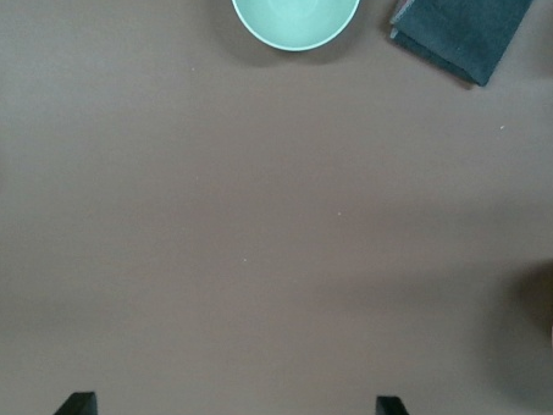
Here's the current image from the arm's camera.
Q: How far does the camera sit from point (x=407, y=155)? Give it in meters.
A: Roughly 0.52 m.
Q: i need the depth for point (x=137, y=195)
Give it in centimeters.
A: Roughly 52 cm.
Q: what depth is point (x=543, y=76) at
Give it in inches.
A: Roughly 20 in.
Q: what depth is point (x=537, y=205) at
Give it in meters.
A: Roughly 0.53 m.
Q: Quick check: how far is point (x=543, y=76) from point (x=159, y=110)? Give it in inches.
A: Roughly 16 in.
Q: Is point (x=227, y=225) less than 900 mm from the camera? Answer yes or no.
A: Yes.
